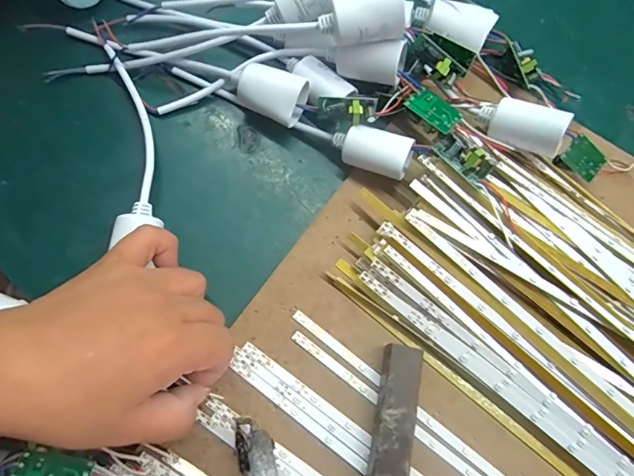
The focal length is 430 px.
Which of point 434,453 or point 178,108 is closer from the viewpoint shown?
point 434,453

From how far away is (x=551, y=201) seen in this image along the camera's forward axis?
0.883 ft

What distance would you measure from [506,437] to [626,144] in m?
0.235

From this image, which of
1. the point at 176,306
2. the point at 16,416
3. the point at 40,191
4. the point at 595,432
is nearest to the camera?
the point at 16,416

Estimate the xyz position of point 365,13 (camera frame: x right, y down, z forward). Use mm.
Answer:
(30, -136, 259)

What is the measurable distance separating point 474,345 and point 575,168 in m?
0.143

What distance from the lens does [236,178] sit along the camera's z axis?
0.971 ft

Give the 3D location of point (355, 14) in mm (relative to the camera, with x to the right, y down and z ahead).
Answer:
(23, -136, 260)

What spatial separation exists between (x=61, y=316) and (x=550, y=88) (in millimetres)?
358

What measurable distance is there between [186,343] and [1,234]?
16.5 cm

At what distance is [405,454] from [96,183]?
0.843 feet

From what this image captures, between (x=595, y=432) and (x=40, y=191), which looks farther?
(x=40, y=191)

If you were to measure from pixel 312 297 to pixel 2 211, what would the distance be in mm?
211

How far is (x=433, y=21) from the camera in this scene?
29.6 centimetres

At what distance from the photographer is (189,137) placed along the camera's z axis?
0.302 metres

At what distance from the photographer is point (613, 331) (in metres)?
0.245

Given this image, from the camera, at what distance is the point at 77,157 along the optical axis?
0.972ft

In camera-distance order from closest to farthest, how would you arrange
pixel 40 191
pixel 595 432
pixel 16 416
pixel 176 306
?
pixel 16 416
pixel 176 306
pixel 595 432
pixel 40 191

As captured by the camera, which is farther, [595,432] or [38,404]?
[595,432]

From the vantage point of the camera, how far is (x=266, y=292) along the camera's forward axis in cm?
27.0

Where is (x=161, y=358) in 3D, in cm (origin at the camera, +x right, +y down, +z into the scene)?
(-7.3, 5.6, 20.0)

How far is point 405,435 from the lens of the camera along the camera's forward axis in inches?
9.24

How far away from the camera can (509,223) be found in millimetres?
258
